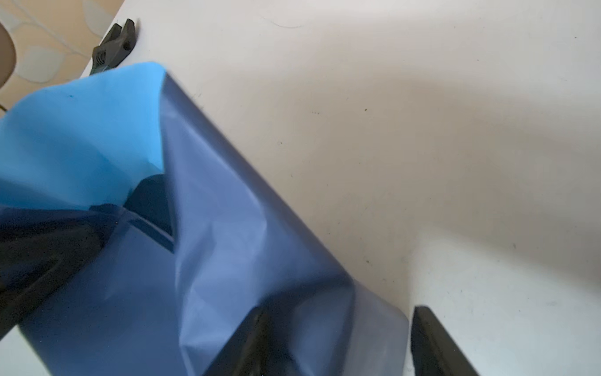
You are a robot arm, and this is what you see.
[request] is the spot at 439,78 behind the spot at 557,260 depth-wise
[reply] yes
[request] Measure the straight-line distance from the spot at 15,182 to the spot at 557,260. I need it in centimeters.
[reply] In the real scene, the spot at 15,182 and the spot at 557,260 are separated by 26.7 centimetres, point to point.
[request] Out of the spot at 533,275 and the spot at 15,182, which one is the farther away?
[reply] Between the spot at 533,275 and the spot at 15,182, the more distant from the lens is the spot at 533,275.
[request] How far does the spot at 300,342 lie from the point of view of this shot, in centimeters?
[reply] From where the picture was taken, the spot at 300,342 is about 8.5 centimetres away.
